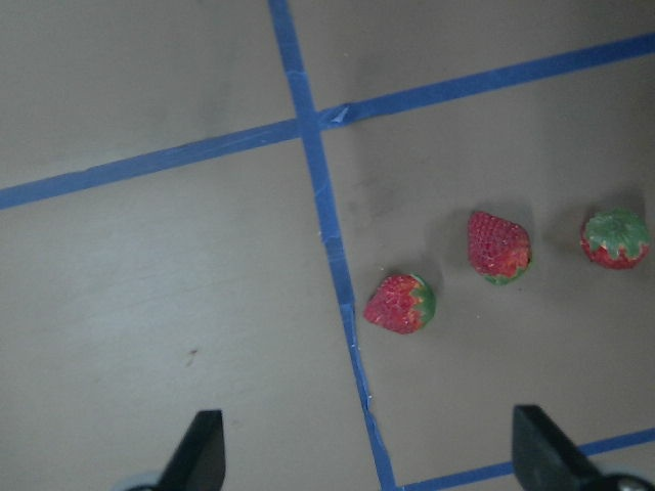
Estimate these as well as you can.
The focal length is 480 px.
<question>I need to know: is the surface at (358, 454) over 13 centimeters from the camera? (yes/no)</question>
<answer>yes</answer>
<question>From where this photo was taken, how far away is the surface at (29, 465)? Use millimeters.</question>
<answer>291 millimeters</answer>
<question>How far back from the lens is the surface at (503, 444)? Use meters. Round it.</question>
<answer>0.30 meters</answer>
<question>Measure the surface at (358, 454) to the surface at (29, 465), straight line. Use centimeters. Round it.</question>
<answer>20 centimeters</answer>
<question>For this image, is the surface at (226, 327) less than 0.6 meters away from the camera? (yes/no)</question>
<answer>yes</answer>
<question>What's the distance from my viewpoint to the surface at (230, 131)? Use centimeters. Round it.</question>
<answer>24 centimeters</answer>
